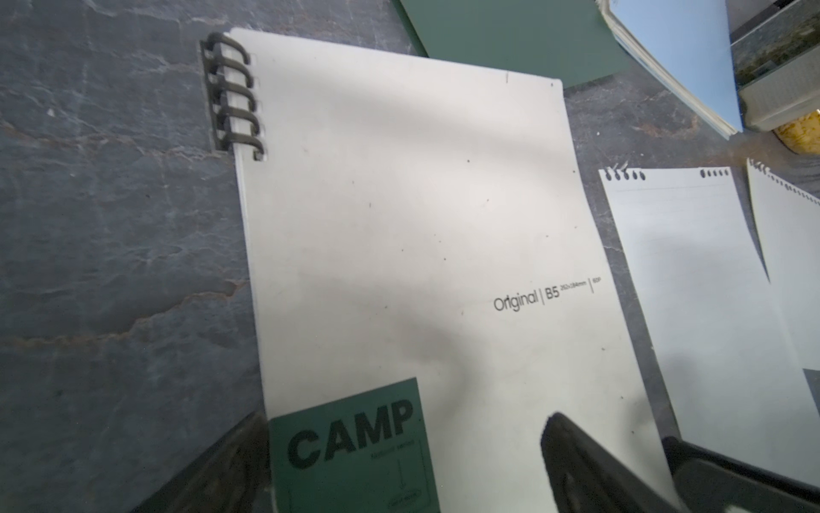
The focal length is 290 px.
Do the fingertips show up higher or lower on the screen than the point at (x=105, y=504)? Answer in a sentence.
In the frame, the fingertips appear higher than the point at (x=105, y=504).
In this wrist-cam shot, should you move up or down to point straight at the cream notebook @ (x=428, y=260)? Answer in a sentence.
Pointing the TCP at the cream notebook @ (x=428, y=260) means moving it in the image up.
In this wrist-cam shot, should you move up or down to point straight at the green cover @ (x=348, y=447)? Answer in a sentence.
Pointing the TCP at the green cover @ (x=348, y=447) means moving it in the image down.
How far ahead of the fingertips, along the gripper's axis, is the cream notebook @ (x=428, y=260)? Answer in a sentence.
The along-axis distance from the fingertips to the cream notebook @ (x=428, y=260) works out to 5.4cm.
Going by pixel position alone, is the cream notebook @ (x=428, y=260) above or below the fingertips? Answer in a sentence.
In the camera image, the cream notebook @ (x=428, y=260) is above the fingertips.
